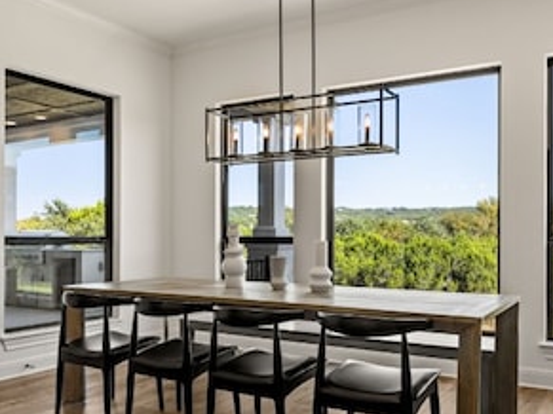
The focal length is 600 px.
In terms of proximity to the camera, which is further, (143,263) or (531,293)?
(143,263)

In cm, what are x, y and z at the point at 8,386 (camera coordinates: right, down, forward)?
(-191, 128, 413)

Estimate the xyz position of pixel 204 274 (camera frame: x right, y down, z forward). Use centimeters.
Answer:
(-71, 65, 576)

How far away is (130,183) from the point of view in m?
5.60

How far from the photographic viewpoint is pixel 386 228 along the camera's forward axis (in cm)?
504

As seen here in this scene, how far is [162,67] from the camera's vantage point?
6.03 m

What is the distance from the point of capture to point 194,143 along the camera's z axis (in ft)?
19.5

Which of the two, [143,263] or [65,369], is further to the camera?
[143,263]

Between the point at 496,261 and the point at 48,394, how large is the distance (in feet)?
11.0

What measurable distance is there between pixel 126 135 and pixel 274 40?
160 cm

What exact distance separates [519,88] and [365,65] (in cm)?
120

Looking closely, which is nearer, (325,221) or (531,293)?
(531,293)

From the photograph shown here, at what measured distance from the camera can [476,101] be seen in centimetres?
477

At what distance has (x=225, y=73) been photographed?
5.78 meters

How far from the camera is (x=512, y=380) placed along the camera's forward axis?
3.33 metres

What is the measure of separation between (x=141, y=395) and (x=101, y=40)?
3121 mm

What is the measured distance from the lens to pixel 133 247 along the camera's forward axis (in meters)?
5.61

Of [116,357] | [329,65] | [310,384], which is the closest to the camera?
[116,357]

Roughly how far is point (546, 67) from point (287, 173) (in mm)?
2176

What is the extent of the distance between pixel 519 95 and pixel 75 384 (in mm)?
3633

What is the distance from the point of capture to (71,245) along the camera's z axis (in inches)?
200

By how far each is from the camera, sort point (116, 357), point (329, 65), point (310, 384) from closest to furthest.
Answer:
point (116, 357) < point (310, 384) < point (329, 65)

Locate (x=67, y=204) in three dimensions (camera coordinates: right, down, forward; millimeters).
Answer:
(-1795, -20, 5086)
